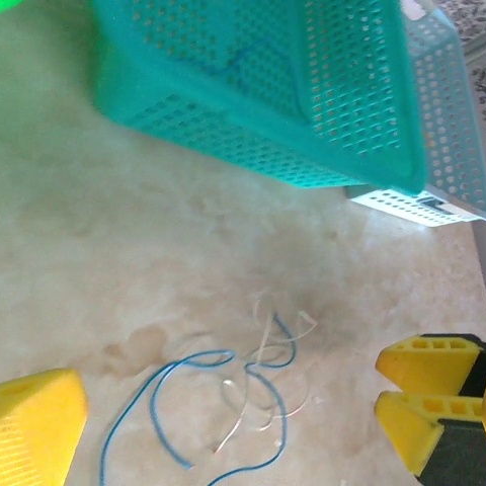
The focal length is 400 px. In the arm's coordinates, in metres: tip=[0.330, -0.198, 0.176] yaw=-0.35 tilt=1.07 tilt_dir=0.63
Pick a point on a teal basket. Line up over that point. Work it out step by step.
Teal basket: pixel (295, 91)
Going straight down, the gripper lands at: (55, 391)
Error right in the picture ≈ 0.162 m
Error up in the picture ≈ 0.284 m
Picture right, in the arm's axes = (cos(yaw), sin(yaw)) = (cos(-0.35), sin(-0.35)) = (0.939, -0.343)
Picture up, in the arm's axes = (-sin(yaw), cos(yaw)) = (0.343, 0.939)
Move = error right × picture right + error up × picture up = 0.162 × (0.939, -0.343) + 0.284 × (0.343, 0.939) = (0.250, 0.211) m
Target = tip + move = (0.330, -0.198) + (0.250, 0.211) = (0.580, 0.013) m
Length of the move = √(0.250² + 0.211²) = 0.327 m
Lined up before the move (within 0.02 m)? 0.327 ≥ 0.02, so no
